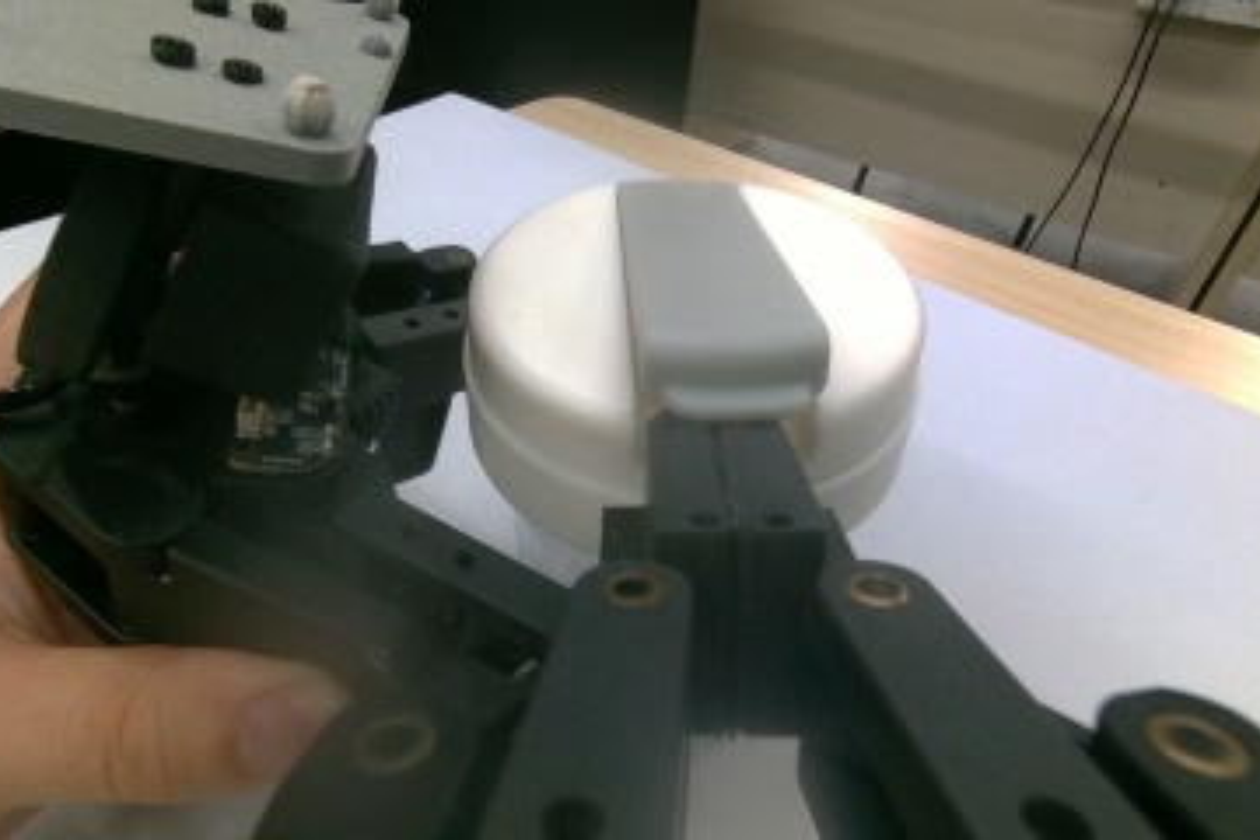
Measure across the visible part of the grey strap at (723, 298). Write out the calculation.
True span ≈ 2.3 cm
Edge pixels: (626, 308), (804, 291)
Span in pixels = √((804 - 626)² + (308 - 291)²) = 179 px
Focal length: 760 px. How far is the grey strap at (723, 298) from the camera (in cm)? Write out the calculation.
Depth = focal length · true span / span in pixels = 760 · 2.3 / 179 = 9.8 cm
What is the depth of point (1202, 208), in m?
1.187
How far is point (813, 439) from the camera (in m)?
0.092
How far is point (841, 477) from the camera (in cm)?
9.7
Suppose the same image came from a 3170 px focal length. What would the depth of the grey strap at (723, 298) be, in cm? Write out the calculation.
Depth = focal length · true span / span in pixels = 3170 · 2.3 / 179 = 40.7 cm
